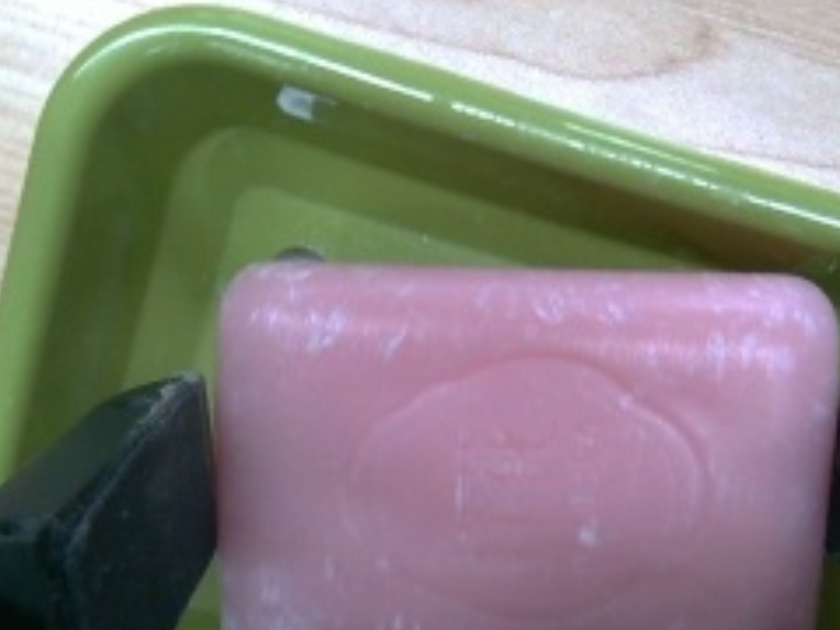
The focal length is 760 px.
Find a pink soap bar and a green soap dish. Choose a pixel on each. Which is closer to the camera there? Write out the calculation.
Pink soap bar: pixel (526, 442), depth ≈ 7.6 cm
Green soap dish: pixel (246, 138), depth ≈ 11.1 cm
Compare the depths: 7.6 < 11.1
Answer: pink soap bar
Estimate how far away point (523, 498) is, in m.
0.08
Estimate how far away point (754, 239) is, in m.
0.10
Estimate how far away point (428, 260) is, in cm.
11.7
